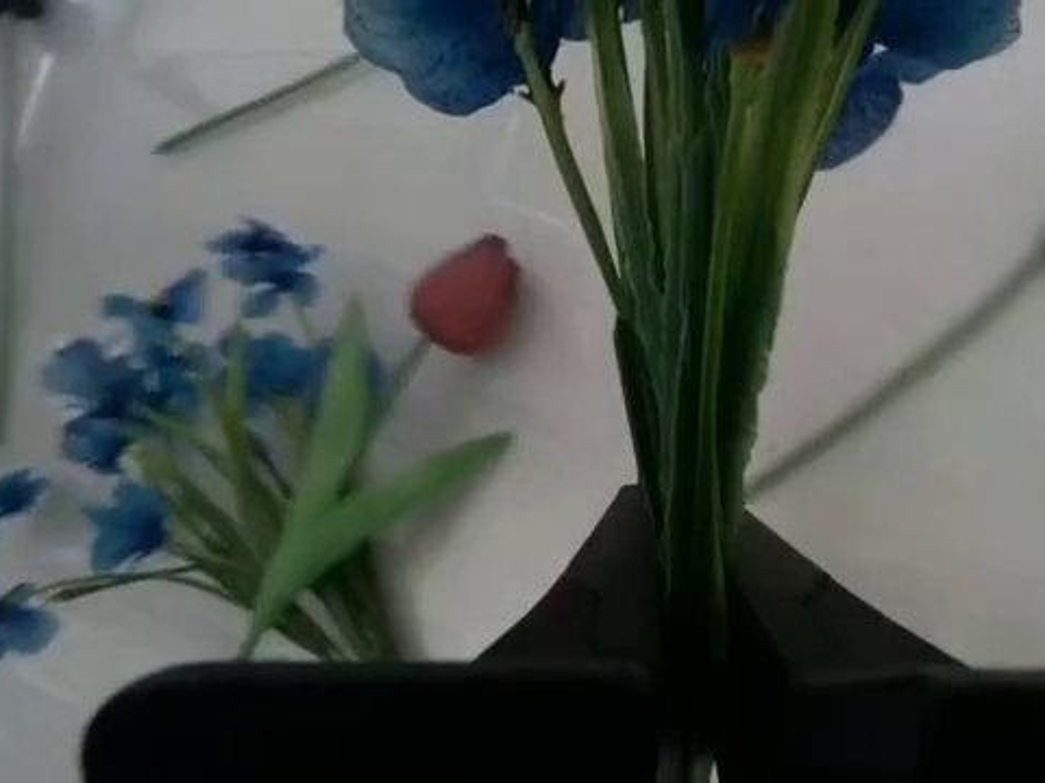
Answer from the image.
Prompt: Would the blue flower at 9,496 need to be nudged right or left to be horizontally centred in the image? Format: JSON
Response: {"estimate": "right"}

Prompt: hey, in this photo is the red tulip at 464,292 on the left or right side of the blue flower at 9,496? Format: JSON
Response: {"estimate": "right"}

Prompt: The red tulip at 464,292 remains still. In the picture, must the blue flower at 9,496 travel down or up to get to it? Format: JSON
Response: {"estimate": "up"}

